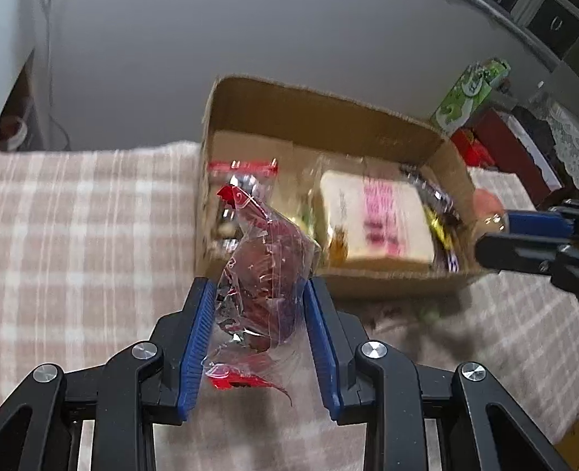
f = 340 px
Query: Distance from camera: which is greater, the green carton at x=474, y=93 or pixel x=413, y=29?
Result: The green carton at x=474, y=93 is further.
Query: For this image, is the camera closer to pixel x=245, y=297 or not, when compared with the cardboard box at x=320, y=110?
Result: yes
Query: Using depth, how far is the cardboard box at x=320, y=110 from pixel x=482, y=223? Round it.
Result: Best guess: 19 cm.
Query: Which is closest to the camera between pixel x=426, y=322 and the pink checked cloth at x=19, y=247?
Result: The pink checked cloth at x=19, y=247, it seems.
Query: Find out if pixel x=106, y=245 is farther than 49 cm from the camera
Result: no
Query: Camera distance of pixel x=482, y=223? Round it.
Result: Close to 16 cm.
